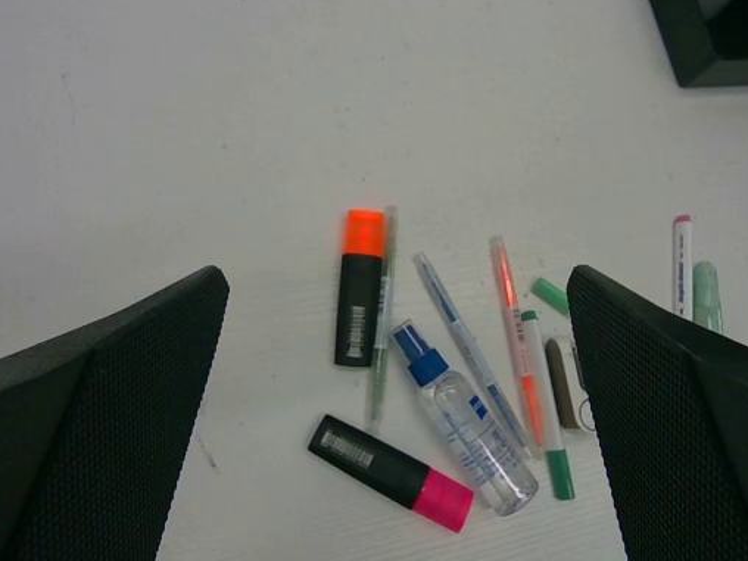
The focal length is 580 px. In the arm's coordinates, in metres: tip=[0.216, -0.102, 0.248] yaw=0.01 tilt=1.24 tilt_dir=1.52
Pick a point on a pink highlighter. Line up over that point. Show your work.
Pink highlighter: pixel (390, 473)
Going straight down, the gripper lands at: (341, 390)
Gap right in the picture ≈ 0.031 m
Gap up in the picture ≈ -0.047 m
Picture right, in the arm's axes = (cos(yaw), sin(yaw)) = (cos(0.01), sin(0.01)) = (1.000, 0.010)
Picture up, in the arm's axes = (-sin(yaw), cos(yaw)) = (-0.010, 1.000)
Move = gap right · picture right + gap up · picture up = 0.031 · (1.000, 0.010) + (-0.047) · (-0.010, 1.000) = (0.031, -0.047) m
Goal = tip + move = (0.216, -0.102) + (0.031, -0.047) = (0.247, -0.149) m
Length of the move = √(0.031² + (-0.047)²) = 0.056 m
Lined up to begin with (within 0.02 m)? 0.056 ≥ 0.02, so no
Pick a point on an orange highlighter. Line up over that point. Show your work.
Orange highlighter: pixel (361, 283)
Going straight down, the gripper lands at: (341, 390)
Gap right in the picture ≈ 0.009 m
Gap up in the picture ≈ 0.066 m
Picture right, in the arm's axes = (cos(yaw), sin(yaw)) = (cos(0.01), sin(0.01)) = (1.000, 0.010)
Picture up, in the arm's axes = (-sin(yaw), cos(yaw)) = (-0.010, 1.000)
Move = gap right · picture right + gap up · picture up = 0.009 · (1.000, 0.010) + 0.066 · (-0.010, 1.000) = (0.008, 0.066) m
Goal = tip + move = (0.216, -0.102) + (0.008, 0.066) = (0.224, -0.036) m
Length of the move = √(0.008² + 0.066²) = 0.066 m
Lined up to begin with (within 0.02 m)? 0.066 ≥ 0.02, so no
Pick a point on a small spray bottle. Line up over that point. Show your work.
Small spray bottle: pixel (464, 421)
Going straight down, the gripper lands at: (341, 390)
Gap right in the picture ≈ 0.073 m
Gap up in the picture ≈ -0.019 m
Picture right, in the arm's axes = (cos(yaw), sin(yaw)) = (cos(0.01), sin(0.01)) = (1.000, 0.010)
Picture up, in the arm's axes = (-sin(yaw), cos(yaw)) = (-0.010, 1.000)
Move = gap right · picture right + gap up · picture up = 0.073 · (1.000, 0.010) + (-0.019) · (-0.010, 1.000) = (0.073, -0.018) m
Goal = tip + move = (0.216, -0.102) + (0.073, -0.018) = (0.289, -0.120) m
Length of the move = √(0.073² + (-0.018)²) = 0.075 m
Lined up to begin with (within 0.02 m)? 0.075 ≥ 0.02, so no
